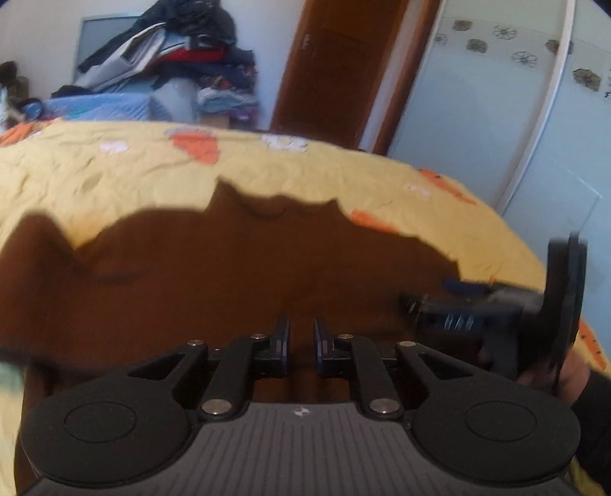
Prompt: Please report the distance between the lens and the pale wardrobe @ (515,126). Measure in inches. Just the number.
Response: 27.7

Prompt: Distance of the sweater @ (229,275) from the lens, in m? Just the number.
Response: 0.233

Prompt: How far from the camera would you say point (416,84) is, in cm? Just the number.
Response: 115.1

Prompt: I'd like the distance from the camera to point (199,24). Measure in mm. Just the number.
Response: 1146

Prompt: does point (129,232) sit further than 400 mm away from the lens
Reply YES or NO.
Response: NO

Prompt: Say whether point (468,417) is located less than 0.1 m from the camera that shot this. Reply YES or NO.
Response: YES

